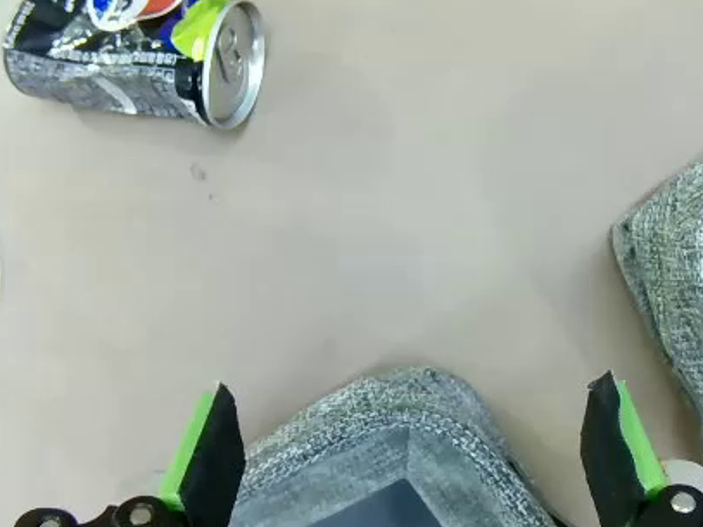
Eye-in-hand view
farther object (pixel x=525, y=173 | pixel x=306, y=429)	Pixel x=525, y=173
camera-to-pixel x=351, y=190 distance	25 cm
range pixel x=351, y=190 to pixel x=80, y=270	13 cm
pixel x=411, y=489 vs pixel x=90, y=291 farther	Pixel x=90, y=291
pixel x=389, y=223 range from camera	25 cm
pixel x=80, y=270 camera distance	27 cm
